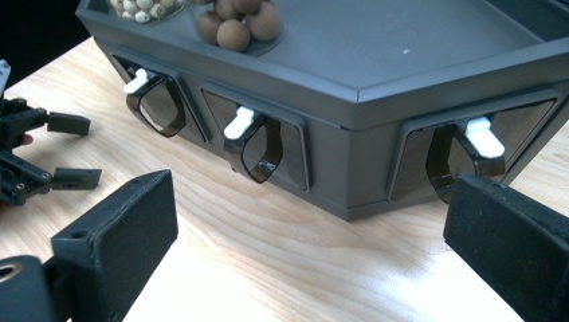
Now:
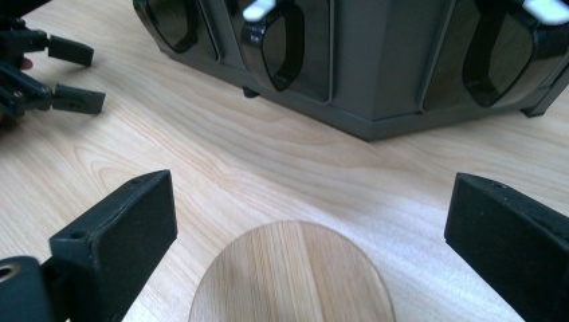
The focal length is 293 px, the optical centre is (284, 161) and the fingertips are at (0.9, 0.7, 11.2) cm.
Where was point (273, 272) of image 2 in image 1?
out of view
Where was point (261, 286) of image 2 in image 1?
out of view
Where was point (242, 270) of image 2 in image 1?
out of view
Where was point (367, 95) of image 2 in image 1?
[340, 191]
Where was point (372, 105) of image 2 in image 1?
[346, 197]
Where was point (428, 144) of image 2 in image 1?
[401, 222]
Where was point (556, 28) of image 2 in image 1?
[492, 159]
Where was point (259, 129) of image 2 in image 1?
[246, 206]
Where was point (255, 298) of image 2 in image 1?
out of view
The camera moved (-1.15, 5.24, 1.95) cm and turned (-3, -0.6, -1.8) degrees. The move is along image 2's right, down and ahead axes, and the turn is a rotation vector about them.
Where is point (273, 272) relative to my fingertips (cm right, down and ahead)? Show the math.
In image 1: out of view, so can't triangulate
Depth by eye ≈ 9.9 cm
Right of the camera = (x - centre x) * depth / focal length = (273 - 284) * 9.9 / 293 = -0.4 cm
Down from the camera = (y - centre y) * depth / focal length = (272 - 161) * 9.9 / 293 = 3.8 cm
Offset = (right, down, depth) - fingertips = (-0.4, 3.8, 9.9) - (0.9, 0.7, 11.2) = (-1.3, 3.1, -1.3) cm
Between the fingers? no
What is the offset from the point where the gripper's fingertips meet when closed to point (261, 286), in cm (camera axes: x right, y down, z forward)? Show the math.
In image 1: out of view, so can't triangulate
Depth by eye ≈ 9.7 cm
Right of the camera = (x - centre x) * depth / focal length = (261 - 284) * 9.7 / 293 = -0.8 cm
Down from the camera = (y - centre y) * depth / focal length = (286 - 161) * 9.7 / 293 = 4.1 cm
Offset = (right, down, depth) - fingertips = (-0.8, 4.1, 9.7) - (0.9, 0.7, 11.2) = (-1.7, 3.4, -1.5) cm
Between the fingers? no
